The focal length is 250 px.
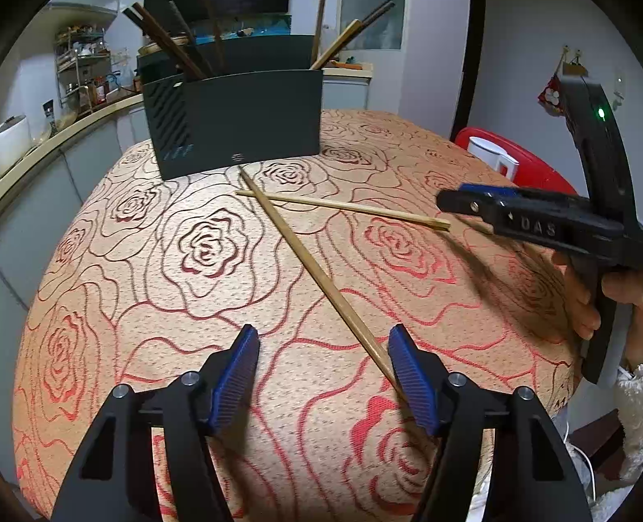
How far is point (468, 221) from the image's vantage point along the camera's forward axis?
0.219 metres

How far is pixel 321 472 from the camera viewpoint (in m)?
0.079

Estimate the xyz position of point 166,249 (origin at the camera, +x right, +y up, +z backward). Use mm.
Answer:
(-120, 10, -171)

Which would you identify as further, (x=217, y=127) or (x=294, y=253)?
(x=217, y=127)

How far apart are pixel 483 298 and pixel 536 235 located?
6.9 cm

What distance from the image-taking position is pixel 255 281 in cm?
15.4

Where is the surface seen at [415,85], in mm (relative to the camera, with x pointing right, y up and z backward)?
(375, 703, -783)

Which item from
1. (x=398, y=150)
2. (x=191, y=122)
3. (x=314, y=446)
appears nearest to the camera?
(x=314, y=446)

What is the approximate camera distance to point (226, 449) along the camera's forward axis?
0.270ft

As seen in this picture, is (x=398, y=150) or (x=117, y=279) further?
(x=398, y=150)

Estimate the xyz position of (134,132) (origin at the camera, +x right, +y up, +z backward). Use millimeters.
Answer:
(-840, 587, -801)

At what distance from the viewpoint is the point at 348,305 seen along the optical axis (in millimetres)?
142

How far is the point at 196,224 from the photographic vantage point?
0.640 feet

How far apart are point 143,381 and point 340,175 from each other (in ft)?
0.838

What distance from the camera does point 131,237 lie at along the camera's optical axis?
0.181 meters

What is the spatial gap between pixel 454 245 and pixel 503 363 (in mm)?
106

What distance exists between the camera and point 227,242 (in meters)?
0.179

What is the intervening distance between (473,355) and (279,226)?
16.2cm

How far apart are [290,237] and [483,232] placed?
0.181m

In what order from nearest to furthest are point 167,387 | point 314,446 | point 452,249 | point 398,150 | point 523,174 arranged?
point 167,387
point 314,446
point 452,249
point 398,150
point 523,174

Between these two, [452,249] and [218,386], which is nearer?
[218,386]

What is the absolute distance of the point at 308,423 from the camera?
0.313ft
